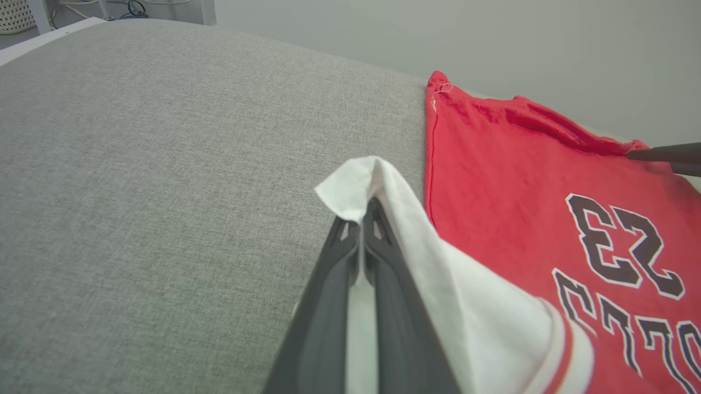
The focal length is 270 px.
Between the spot at (529, 268) and the spot at (168, 48), the one that lies farther from the camera is the spot at (168, 48).
The spot at (371, 225) appears at a camera distance of 0.084 m.
Taking the spot at (196, 252) as the reference, the spot at (309, 22) is farther away by 0.377 m.
The vector from the spot at (371, 225) to the spot at (529, 268) has a length of 0.146 m.
The estimated depth of the spot at (271, 325) from the camera is 0.126 m.
From the lens, the spot at (314, 212) is about 0.166 m away.
